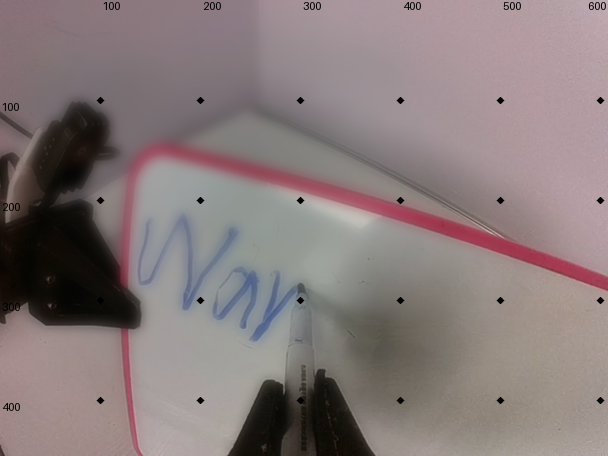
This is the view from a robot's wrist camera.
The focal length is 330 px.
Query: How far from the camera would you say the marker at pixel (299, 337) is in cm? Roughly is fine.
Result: 11
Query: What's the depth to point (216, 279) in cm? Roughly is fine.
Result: 16
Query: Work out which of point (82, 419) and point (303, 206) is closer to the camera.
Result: point (303, 206)
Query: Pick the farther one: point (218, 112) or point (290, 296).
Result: point (218, 112)
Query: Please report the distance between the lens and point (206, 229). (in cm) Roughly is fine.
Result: 15
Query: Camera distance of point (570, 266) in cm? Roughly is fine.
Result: 10
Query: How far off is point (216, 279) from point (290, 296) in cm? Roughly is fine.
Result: 4
